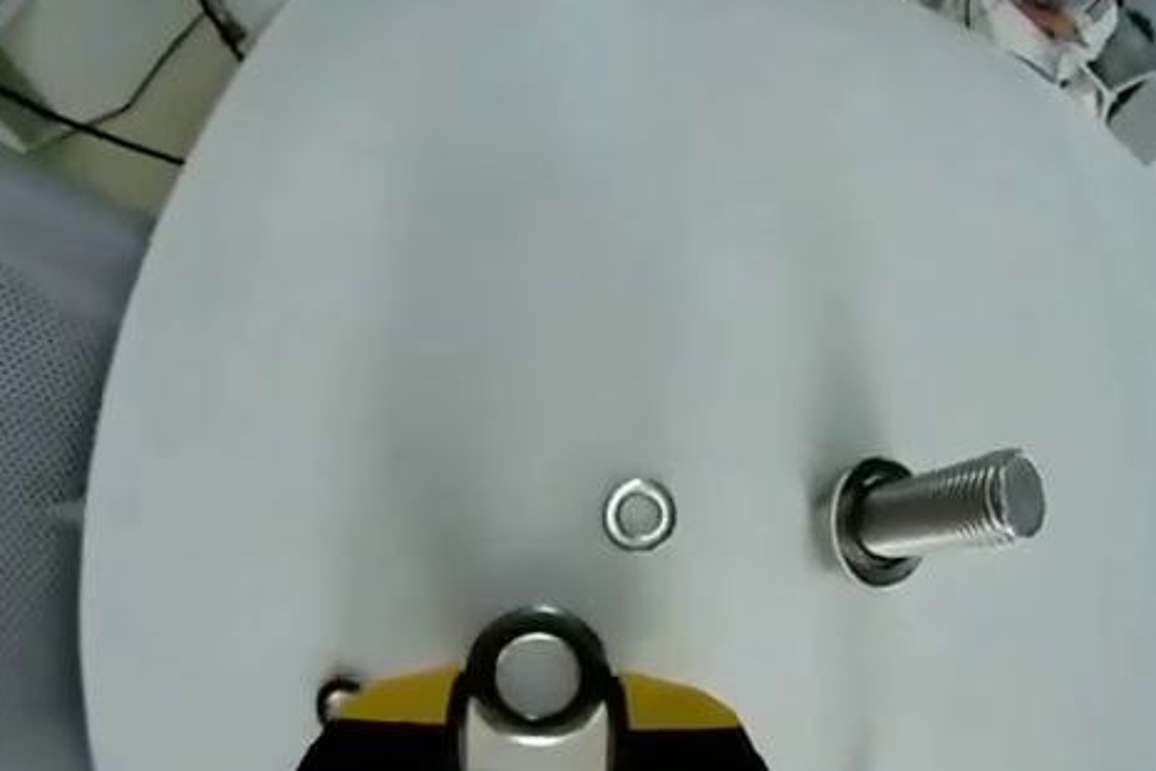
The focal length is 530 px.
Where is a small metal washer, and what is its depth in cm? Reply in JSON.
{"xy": [638, 489], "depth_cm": 13.2}
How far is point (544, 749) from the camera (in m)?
0.120
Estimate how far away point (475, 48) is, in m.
0.173
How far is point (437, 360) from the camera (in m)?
0.143
